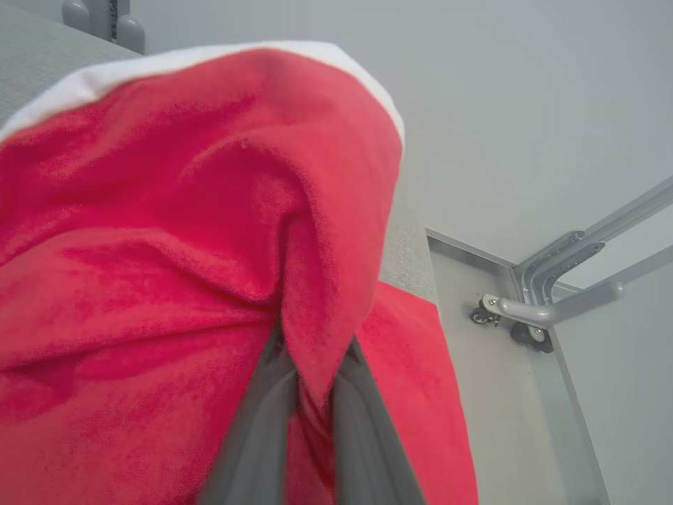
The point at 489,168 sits 691 mm from the camera.
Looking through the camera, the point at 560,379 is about 789 mm away.
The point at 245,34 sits 514 mm from the camera.
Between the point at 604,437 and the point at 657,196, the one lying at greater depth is the point at 657,196.
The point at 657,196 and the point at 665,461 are 469 mm apart.
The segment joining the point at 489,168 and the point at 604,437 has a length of 519 mm.
